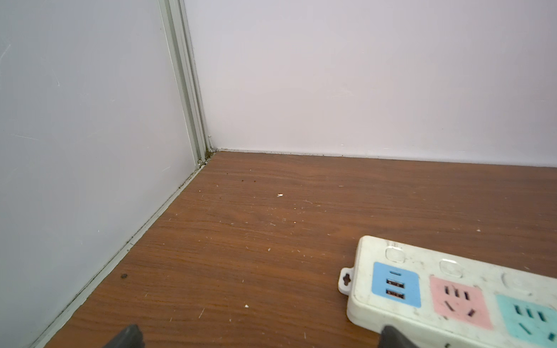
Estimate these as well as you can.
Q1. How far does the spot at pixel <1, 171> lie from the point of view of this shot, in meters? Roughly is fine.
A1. That's 0.20m.

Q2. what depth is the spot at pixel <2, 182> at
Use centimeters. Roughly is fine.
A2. Depth: 20cm.

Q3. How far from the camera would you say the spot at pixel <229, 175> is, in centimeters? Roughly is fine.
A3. I'd say 40cm.

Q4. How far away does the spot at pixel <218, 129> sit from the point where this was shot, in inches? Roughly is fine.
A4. It's about 21in away.

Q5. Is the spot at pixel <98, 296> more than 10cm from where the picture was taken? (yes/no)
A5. Yes

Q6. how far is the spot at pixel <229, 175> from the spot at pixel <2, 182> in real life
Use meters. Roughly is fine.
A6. My estimate is 0.27m.

